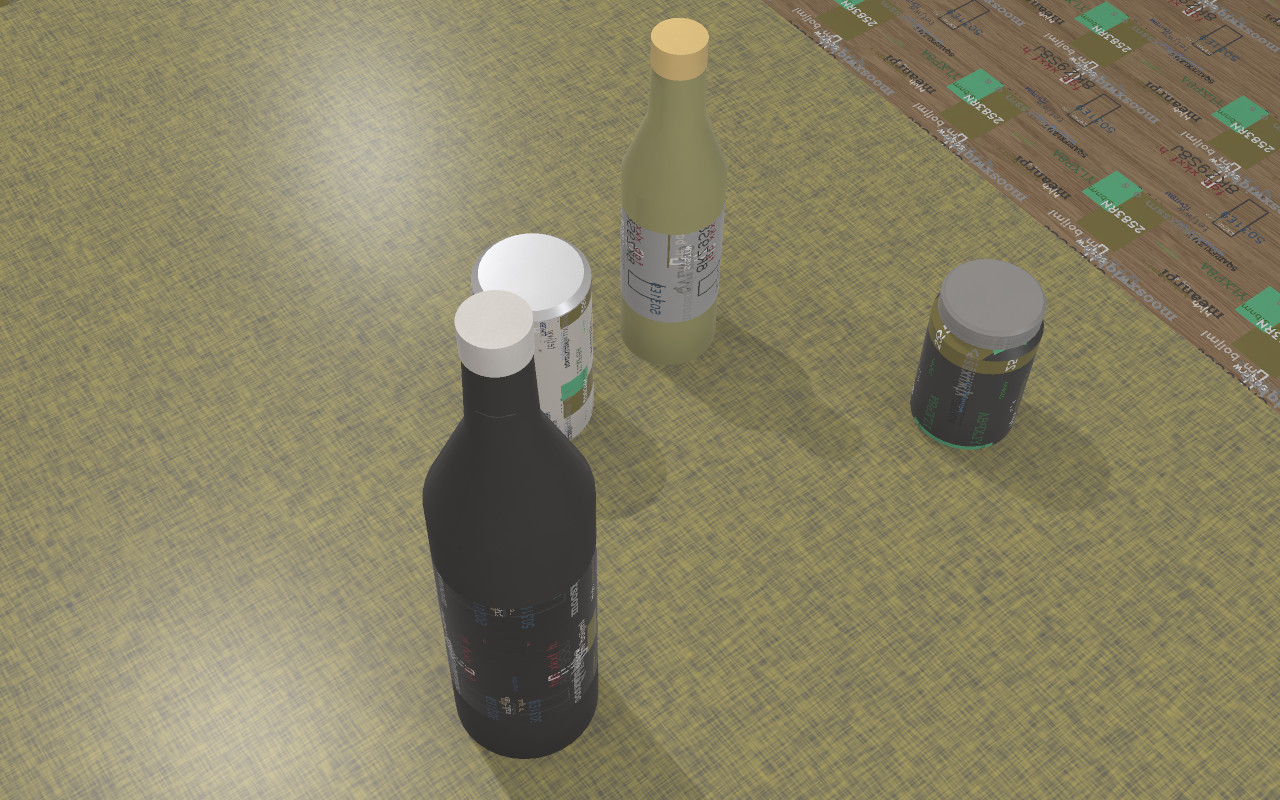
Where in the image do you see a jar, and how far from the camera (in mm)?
(978, 353), 874 mm

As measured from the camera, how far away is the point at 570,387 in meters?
0.902

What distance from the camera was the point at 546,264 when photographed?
867 millimetres

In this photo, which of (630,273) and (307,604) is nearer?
(307,604)

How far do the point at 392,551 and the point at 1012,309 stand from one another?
37.1 centimetres

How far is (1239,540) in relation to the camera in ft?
2.977

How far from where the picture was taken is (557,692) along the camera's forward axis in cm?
77.1

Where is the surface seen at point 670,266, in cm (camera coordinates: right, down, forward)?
(1.8, -7.7, 91.2)

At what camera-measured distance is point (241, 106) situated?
1.125m

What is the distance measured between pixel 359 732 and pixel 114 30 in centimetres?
61.8

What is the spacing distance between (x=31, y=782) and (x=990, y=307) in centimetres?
56.3

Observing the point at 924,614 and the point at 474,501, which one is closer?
the point at 474,501

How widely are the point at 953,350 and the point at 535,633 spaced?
1.000ft

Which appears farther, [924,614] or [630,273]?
[630,273]

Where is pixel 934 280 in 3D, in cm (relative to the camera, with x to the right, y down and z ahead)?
(19.2, -7.8, 103.0)

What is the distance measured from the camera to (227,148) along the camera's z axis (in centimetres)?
109.7

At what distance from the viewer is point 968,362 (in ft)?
2.884

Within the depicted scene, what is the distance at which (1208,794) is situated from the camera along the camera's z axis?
2.658 ft
